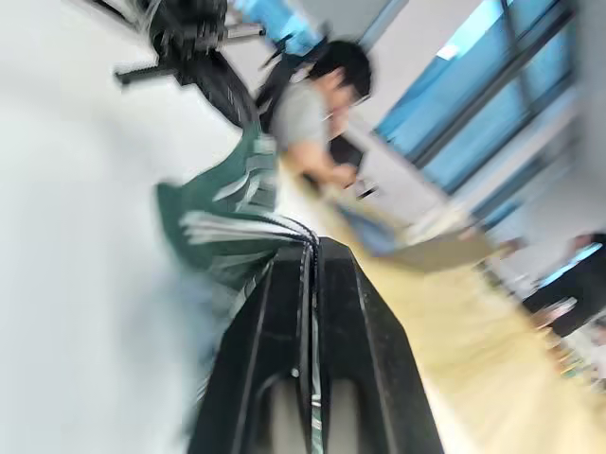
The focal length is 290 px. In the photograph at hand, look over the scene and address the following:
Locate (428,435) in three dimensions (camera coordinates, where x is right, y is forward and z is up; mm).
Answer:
(20, 47, -32)

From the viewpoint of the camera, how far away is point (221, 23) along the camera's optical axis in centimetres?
23.2

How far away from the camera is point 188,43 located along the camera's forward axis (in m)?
0.230

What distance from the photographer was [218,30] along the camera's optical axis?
0.233 m

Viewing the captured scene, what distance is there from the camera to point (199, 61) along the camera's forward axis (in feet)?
0.787

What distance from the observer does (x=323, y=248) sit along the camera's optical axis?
81 mm

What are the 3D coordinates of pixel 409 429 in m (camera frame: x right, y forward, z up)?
(0.017, 0.047, -0.031)

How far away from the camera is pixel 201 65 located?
24.1 centimetres

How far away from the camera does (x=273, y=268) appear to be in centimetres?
7.3

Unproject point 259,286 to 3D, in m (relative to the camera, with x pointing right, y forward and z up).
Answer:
(-0.011, 0.069, -0.011)

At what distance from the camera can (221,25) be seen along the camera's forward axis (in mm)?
233

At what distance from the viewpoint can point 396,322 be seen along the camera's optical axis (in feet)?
0.214
